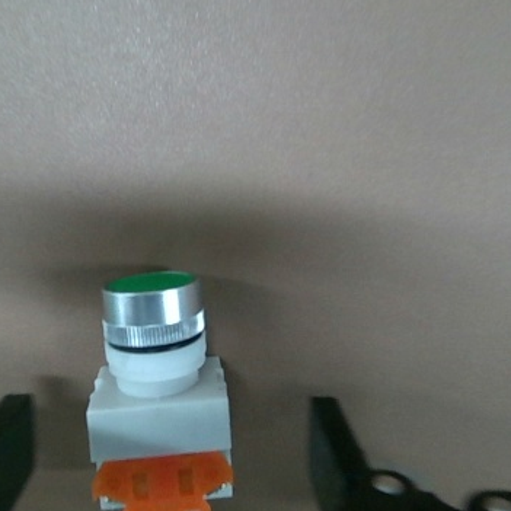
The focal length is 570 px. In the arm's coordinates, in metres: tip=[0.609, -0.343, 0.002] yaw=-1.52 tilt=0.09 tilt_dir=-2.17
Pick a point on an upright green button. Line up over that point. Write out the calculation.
Upright green button: pixel (156, 393)
Going straight down, the gripper lands at: (171, 417)
Error right in the image ≈ -0.003 m
Error up in the image ≈ 0.016 m
Image right, in the arm's axes = (cos(yaw), sin(yaw)) = (cos(-1.52), sin(-1.52)) = (0.051, -0.999)
Image up, in the arm's axes = (-sin(yaw), cos(yaw)) = (0.999, 0.051)
Move = error right × image right + error up × image up = -0.003 × (0.051, -0.999) + 0.016 × (0.999, 0.051) = (0.016, 0.004) m
Target = tip + move = (0.609, -0.343) + (0.016, 0.004) = (0.625, -0.339) m
Length of the move = √(0.016² + 0.004²) = 0.016 m
Lined up to begin with (within 0.02 m)? 0.016 < 0.02, so yes
